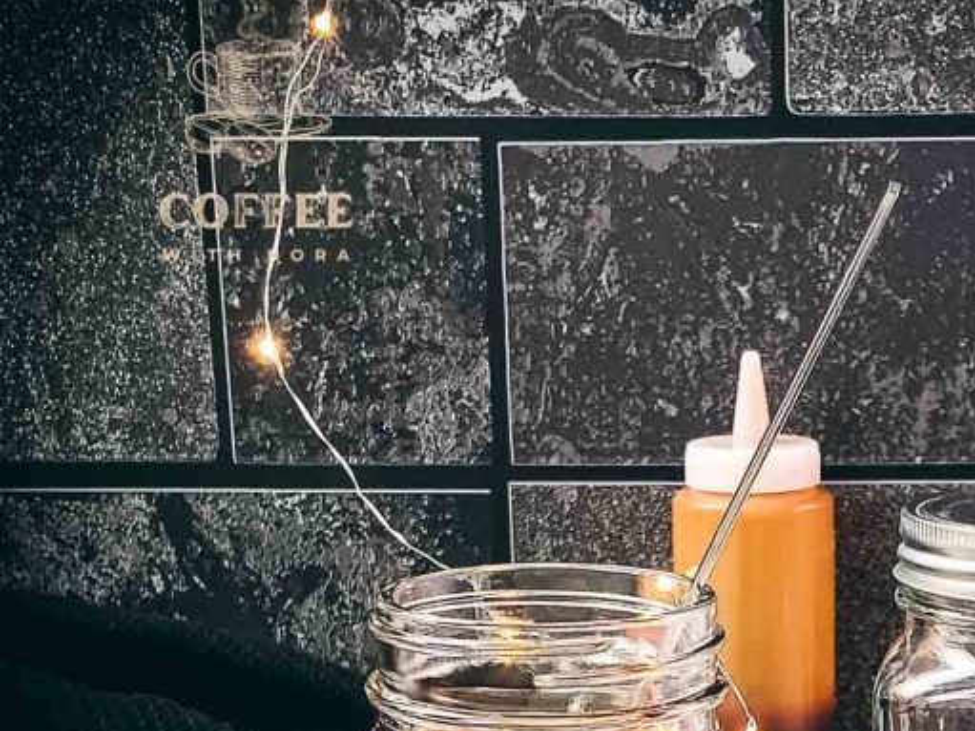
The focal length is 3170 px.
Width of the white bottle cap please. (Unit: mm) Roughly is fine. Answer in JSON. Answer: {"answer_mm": 38}
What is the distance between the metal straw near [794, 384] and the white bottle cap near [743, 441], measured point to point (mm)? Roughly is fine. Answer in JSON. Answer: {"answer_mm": 208}
